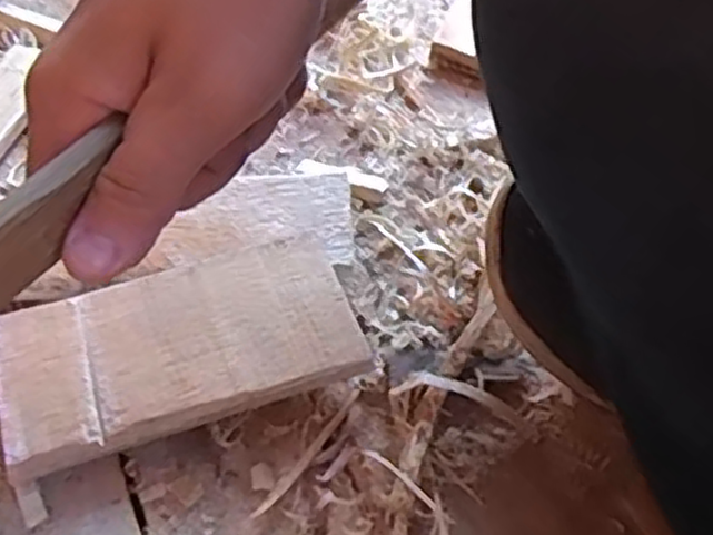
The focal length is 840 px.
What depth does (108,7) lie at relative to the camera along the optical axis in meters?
0.20

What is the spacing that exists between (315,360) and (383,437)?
0.127ft

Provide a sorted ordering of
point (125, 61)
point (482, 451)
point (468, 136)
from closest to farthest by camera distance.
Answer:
point (125, 61) → point (482, 451) → point (468, 136)

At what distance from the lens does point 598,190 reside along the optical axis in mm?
255

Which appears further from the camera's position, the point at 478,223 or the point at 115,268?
the point at 478,223

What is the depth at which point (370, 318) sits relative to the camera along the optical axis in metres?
0.35

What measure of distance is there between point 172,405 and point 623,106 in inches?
6.84

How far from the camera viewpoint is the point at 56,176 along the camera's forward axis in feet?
0.62

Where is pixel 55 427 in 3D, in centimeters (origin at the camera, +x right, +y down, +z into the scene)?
(-10.2, 5.4, 27.9)

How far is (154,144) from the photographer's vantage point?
0.19 metres

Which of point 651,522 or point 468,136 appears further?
point 468,136

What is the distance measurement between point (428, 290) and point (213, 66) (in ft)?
0.60

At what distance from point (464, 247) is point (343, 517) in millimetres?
129

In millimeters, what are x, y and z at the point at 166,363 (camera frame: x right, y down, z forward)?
(-68, 34, 296)

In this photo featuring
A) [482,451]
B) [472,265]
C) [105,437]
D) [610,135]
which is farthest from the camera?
[472,265]

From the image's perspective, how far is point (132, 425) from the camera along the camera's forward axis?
0.28m

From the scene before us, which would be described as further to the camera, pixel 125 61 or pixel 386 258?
pixel 386 258

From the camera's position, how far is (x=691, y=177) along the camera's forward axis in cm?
24.2

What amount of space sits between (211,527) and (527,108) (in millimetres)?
172

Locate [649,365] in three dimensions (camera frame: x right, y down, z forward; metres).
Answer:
(0.077, 0.026, 0.236)

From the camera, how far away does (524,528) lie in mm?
299

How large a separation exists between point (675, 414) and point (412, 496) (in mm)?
86

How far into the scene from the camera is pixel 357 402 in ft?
1.05
